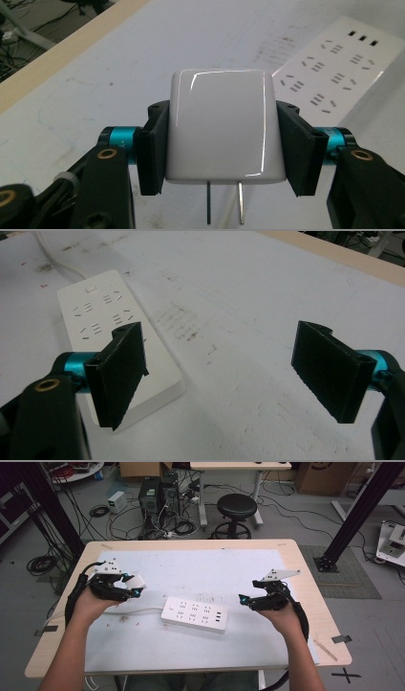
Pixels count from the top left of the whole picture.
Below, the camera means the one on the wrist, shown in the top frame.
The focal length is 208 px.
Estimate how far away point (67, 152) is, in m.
0.24
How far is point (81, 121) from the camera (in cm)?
26.2
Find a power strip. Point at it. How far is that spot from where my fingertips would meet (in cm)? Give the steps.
Where the fingertips would meet: pixel (220, 128), depth ~ 11.4 cm
Power strip: pixel (334, 75), depth ~ 23.6 cm
Forward = object depth - fingertip depth = 23.6 - 11.4 = 12.2 cm
Right of the fingertips ~ 14.2 cm
Down from the fingertips ~ -5.2 cm
Total distance = sqrt(forward**2 + right**2 + down**2) = sqrt(12.2**2 + 14.2**2 + (-5.2)**2) = 19.4 cm
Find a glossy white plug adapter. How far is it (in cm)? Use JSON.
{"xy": [223, 126], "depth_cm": 8.4}
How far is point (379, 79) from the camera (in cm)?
26.6
